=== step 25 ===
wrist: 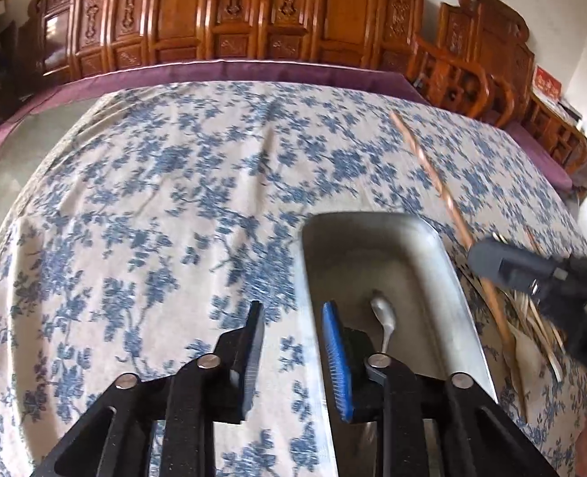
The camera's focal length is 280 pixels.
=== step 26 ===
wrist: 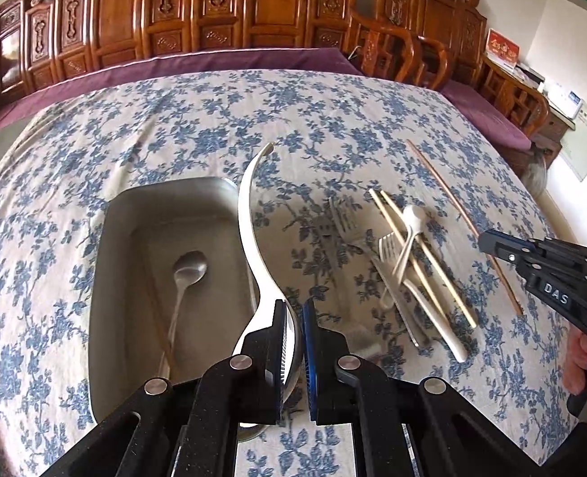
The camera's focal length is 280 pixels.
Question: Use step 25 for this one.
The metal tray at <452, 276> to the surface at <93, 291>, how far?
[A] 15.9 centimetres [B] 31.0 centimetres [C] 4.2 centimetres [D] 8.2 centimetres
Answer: [B] 31.0 centimetres

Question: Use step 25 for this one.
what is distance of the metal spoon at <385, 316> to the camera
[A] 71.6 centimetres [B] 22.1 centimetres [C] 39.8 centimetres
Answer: [B] 22.1 centimetres

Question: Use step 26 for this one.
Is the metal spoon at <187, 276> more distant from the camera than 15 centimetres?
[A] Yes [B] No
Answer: [A] Yes

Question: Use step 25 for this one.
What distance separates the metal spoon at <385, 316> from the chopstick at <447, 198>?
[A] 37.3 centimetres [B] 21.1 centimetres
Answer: [B] 21.1 centimetres

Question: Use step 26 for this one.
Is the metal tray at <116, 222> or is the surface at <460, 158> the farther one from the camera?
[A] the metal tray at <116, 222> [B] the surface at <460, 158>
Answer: [B] the surface at <460, 158>

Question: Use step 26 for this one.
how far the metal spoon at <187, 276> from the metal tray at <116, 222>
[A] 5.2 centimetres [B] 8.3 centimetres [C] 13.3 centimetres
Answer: [B] 8.3 centimetres

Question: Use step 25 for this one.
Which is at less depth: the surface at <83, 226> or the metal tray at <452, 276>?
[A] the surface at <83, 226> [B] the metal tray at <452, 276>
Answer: [B] the metal tray at <452, 276>

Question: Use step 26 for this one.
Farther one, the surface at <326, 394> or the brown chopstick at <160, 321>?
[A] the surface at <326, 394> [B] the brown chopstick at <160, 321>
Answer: [B] the brown chopstick at <160, 321>

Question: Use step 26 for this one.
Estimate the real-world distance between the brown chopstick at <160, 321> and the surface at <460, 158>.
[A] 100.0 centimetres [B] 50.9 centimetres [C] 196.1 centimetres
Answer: [B] 50.9 centimetres

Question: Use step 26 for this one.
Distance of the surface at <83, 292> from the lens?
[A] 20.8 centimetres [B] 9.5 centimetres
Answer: [A] 20.8 centimetres

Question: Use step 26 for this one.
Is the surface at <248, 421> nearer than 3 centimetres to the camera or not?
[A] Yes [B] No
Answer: [B] No

